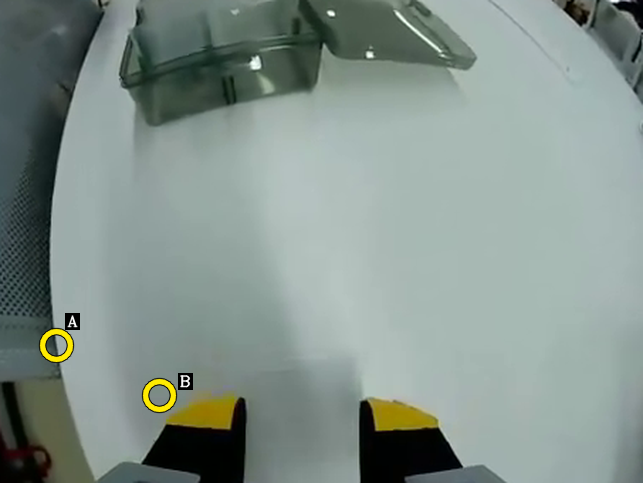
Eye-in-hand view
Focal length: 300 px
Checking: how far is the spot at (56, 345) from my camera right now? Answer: 114 mm.
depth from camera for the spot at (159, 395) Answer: Roughly 114 mm from the viewpoint.
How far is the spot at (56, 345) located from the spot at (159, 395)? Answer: They're about 77 mm apart.
